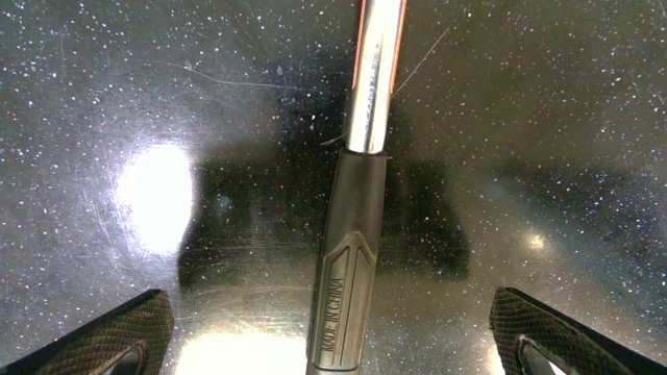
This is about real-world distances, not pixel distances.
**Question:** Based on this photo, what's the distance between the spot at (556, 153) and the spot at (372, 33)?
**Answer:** about 0.063m

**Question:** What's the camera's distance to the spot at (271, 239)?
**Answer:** about 0.102m

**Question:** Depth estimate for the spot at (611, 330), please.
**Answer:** about 0.115m

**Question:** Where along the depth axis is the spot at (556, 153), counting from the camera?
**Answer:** about 0.098m

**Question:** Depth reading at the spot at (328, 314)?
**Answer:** about 0.095m

